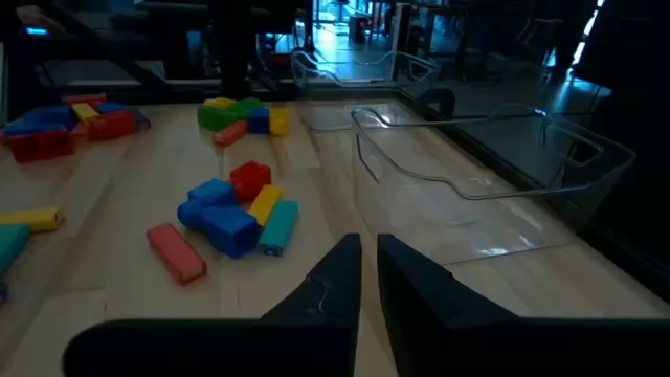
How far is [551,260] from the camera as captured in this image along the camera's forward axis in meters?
0.34

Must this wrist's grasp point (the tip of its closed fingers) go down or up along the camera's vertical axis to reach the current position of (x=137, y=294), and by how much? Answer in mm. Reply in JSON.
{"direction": "down", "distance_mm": 68}

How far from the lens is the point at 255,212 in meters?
0.36

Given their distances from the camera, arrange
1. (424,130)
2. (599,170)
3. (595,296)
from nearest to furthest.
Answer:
(595,296) < (599,170) < (424,130)

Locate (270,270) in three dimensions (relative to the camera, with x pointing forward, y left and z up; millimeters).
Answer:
(311, 61, -74)

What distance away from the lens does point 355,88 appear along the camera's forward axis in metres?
0.79

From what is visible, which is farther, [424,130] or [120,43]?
[120,43]

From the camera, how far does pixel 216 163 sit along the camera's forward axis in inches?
18.70

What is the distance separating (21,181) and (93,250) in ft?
0.63

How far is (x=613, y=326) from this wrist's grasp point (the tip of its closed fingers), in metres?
0.08

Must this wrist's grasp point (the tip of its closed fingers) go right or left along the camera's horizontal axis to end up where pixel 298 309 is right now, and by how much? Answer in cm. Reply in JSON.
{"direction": "left", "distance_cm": 1.8}

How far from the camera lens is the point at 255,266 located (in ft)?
1.03

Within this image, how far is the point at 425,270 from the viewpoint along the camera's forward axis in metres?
0.08

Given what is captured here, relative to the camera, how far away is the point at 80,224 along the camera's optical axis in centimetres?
34.9

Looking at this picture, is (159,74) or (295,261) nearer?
(295,261)

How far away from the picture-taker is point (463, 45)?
4.65 metres

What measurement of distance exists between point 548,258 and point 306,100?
1.828 ft

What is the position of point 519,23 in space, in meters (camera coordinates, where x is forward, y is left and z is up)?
(4.307, -2.329, 2.132)

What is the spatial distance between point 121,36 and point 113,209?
2.600ft

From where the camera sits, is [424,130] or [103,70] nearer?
[424,130]

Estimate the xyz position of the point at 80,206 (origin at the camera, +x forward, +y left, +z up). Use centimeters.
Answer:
(37.5, 28.7, -1.9)

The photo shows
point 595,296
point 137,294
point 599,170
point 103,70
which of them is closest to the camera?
point 137,294

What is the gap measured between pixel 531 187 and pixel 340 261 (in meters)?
0.44

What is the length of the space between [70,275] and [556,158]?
0.54 metres

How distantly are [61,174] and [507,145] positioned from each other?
2.081 ft

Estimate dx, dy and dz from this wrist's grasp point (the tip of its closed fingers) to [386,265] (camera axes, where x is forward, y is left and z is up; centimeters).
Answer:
(-1.8, -0.3, -0.2)

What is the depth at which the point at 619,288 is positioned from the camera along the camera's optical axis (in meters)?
0.32
